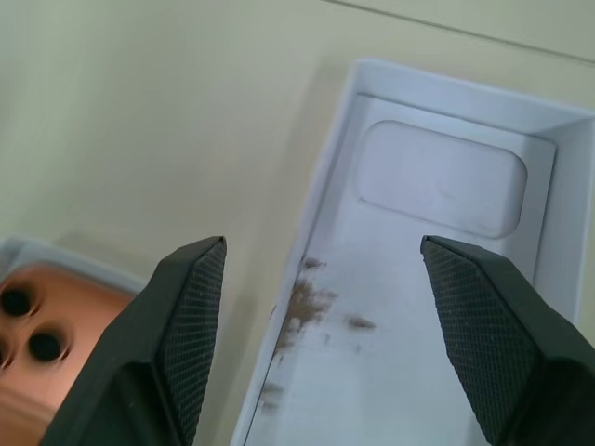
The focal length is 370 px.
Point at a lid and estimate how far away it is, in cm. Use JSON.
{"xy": [445, 187], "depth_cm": 16.6}
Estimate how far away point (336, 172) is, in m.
0.17
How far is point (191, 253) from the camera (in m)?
0.09
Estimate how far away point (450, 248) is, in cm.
8.9
